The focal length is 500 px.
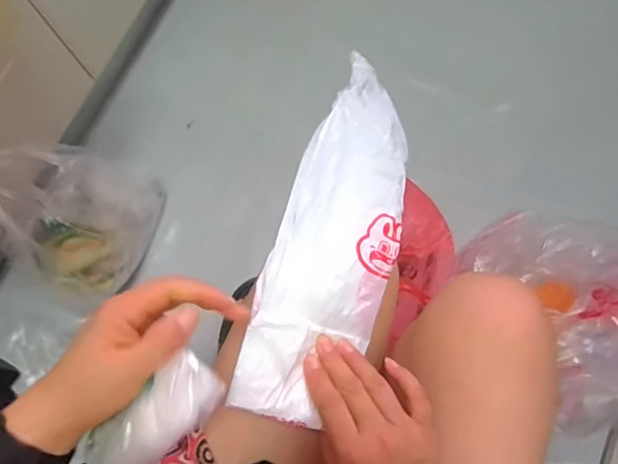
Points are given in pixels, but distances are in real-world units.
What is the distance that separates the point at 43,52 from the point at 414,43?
0.67 meters

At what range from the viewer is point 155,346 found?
0.33 metres

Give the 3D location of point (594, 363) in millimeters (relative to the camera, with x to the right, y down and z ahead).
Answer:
(425, 195, 748)

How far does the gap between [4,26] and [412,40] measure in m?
0.76

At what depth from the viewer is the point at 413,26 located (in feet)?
3.31

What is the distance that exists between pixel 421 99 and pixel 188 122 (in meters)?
0.48

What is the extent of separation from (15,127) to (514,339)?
724mm

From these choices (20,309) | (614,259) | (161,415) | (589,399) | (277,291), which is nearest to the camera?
(161,415)

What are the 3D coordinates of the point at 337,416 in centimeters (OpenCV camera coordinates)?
(2.2, 14.1, 38.5)

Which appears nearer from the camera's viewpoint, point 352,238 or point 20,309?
point 352,238

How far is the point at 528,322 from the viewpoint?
16.34 inches

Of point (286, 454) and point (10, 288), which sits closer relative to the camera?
point (286, 454)

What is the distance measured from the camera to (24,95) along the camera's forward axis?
727mm

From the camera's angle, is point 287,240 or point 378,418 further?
point 287,240

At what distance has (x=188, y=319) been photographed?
347 mm

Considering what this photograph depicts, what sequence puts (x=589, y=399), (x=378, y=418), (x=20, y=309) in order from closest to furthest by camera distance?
(x=378, y=418), (x=589, y=399), (x=20, y=309)

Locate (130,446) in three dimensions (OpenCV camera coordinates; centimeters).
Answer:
(-11.6, 13.8, 32.5)

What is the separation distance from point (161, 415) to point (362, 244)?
214 mm

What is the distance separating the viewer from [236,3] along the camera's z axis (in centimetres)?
98.3

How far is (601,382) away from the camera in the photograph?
0.74 m

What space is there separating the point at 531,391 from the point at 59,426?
35.3cm

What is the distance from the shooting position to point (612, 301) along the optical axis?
0.78 metres

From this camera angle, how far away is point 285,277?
0.42 m
